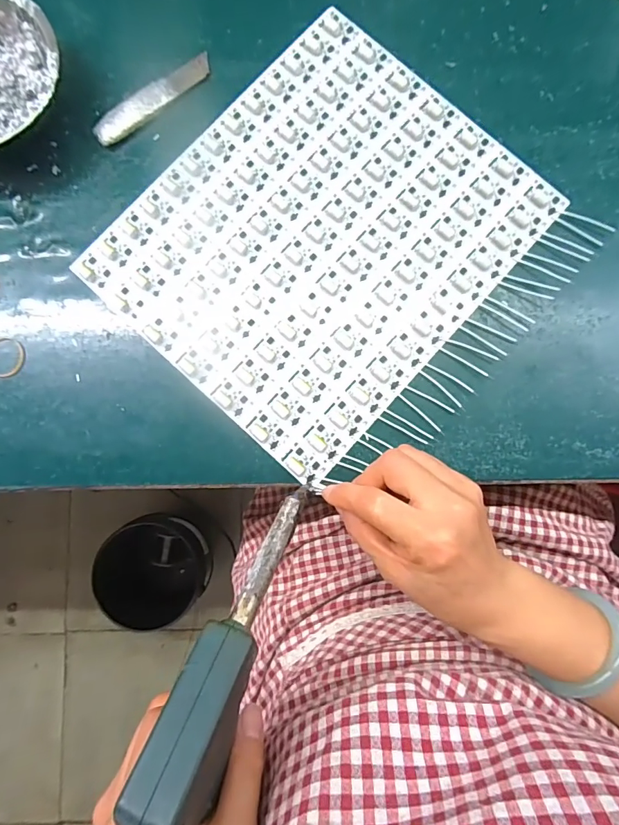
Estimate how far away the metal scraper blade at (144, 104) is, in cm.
33.3
